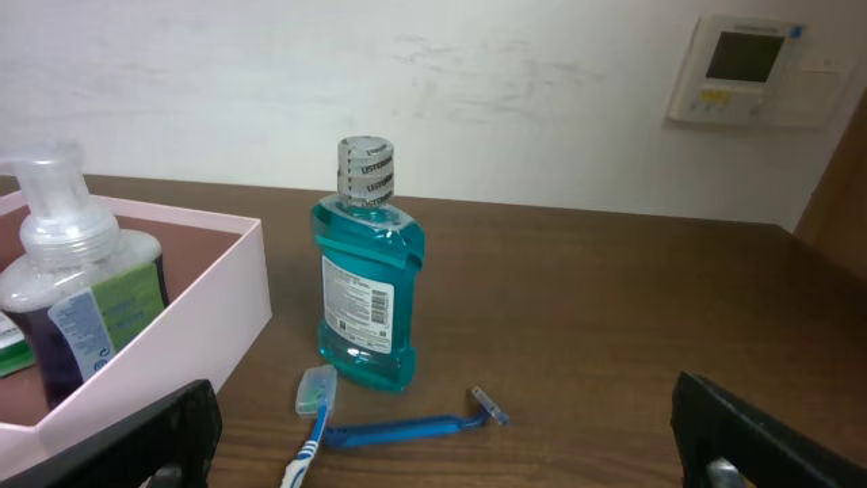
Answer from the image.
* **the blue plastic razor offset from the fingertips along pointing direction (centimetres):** 12
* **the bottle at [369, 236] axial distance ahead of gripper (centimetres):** 16
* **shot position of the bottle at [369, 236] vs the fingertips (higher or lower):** higher
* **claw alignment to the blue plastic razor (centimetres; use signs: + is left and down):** 5, 15
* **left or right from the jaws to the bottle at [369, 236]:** left
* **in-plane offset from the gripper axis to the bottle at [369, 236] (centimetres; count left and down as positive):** 4, 3
